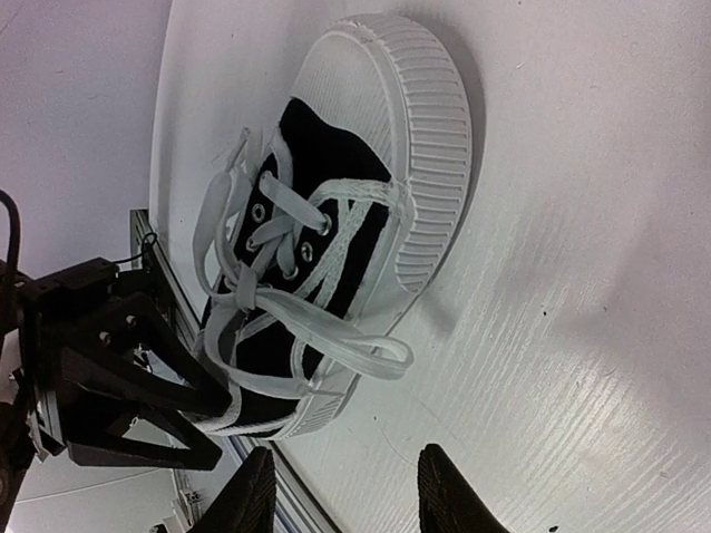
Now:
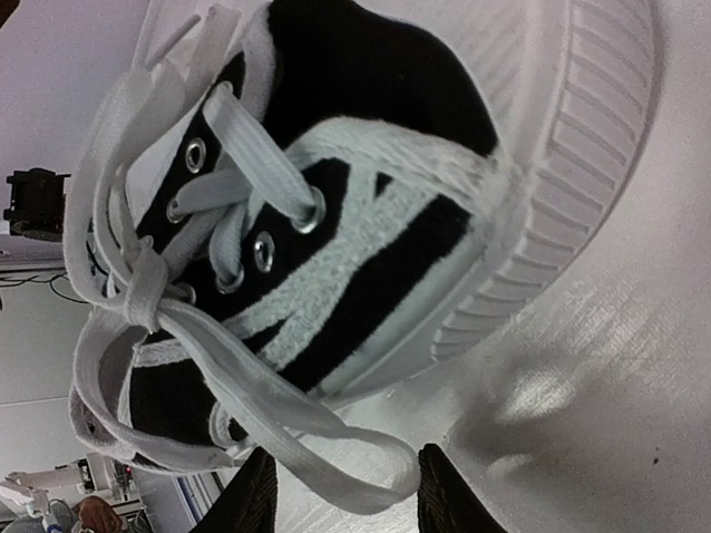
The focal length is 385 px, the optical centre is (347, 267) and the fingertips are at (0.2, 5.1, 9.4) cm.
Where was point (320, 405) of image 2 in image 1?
[351, 325]
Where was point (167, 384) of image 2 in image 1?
[262, 342]
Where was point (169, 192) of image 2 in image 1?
[245, 236]
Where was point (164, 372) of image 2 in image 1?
[259, 336]
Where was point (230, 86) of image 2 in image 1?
[270, 173]
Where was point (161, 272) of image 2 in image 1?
[253, 276]
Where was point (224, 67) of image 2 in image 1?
[263, 163]
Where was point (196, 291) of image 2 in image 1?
[272, 285]
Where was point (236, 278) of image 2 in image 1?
[294, 271]
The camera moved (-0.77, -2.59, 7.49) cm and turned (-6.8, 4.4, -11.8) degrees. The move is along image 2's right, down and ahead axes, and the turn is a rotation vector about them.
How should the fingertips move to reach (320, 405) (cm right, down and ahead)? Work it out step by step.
Same point in image 1: (351, 325)
Lens distortion: small
With the camera's turn undone = (351, 325) rotated by (6.8, -4.4, 11.8) degrees = (314, 276)
Disparity in y = 276 − 405 = -129 px
Pixels from centre = 276 − 267 = 9 px
Depth = (focal length × move down − pixels from centre × move ahead) / disparity = (385 × (-2.59) − 9 × 7.49) / (-129) = (-997.15 − 67.41) / (-129) = -1064.56 / (-129) = 8.3 cm
Right of the camera ≈ -0.6 cm
Down from the camera ≈ 3.1 cm
Offset = (right, down, depth) − fingertips = (-0.6, 3.1, 8.3) − (0.2, 5.1, 9.4) = (-0.8, -2.0, -1.1) cm
Between the fingers? no
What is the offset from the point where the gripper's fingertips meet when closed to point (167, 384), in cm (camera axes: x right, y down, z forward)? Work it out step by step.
Same point in image 1: (262, 342)
Lens distortion: too large to triangulate
Estimated depth ≈ 9.1 cm
Right of the camera ≈ -4.8 cm
Down from the camera ≈ 3.1 cm
Offset = (right, down, depth) − fingertips = (-4.8, 3.1, 9.1) − (0.2, 5.1, 9.4) = (-5.0, -2.0, -0.3) cm
Between the fingers? no
